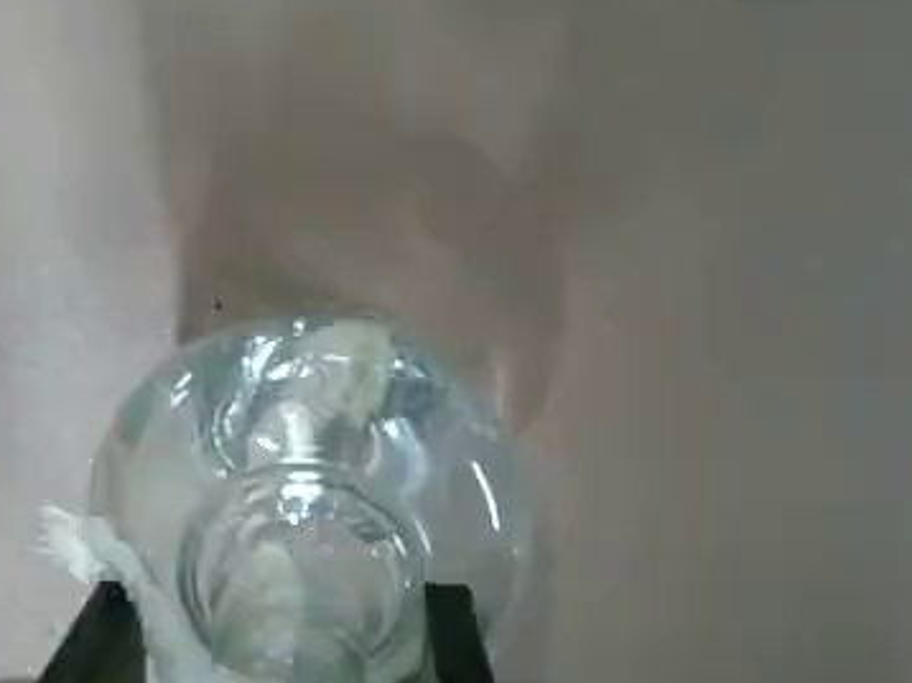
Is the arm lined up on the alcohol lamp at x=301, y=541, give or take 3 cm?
yep
